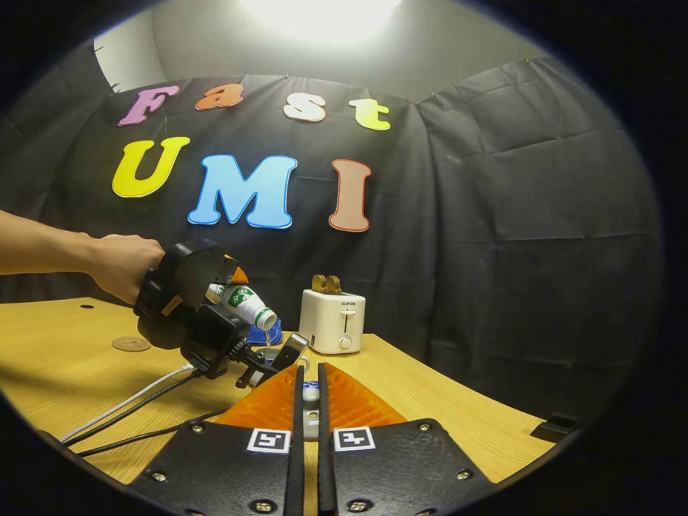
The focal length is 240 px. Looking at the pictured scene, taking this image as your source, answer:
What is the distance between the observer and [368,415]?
7.9 cm

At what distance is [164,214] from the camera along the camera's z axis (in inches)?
24.57

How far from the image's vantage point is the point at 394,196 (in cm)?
87.7

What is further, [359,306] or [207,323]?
[359,306]

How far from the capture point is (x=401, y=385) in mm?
371

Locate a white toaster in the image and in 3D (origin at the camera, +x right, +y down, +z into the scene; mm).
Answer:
[333, 321], at (-21, 168, 530)

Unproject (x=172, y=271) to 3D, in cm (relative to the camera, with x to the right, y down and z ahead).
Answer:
(-13.5, 1.1, 15.0)

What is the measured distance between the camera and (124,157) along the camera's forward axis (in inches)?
21.35

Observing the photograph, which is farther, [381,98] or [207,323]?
[381,98]

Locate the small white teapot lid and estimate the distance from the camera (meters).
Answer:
[311, 406], 0.088 meters

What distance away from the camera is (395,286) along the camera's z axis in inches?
32.27

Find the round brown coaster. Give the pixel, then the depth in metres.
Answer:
(130, 343), 0.315 metres

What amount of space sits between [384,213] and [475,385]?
2.412 feet

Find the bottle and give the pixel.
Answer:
(243, 303)

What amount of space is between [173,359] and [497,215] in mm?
924

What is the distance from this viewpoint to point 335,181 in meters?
0.831

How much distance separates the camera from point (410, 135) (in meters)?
0.924

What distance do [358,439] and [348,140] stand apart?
3.389 ft

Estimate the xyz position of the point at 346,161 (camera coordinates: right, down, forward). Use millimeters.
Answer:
(21, -429, 852)

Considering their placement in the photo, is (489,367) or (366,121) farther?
(366,121)

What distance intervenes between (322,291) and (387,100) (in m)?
1.161
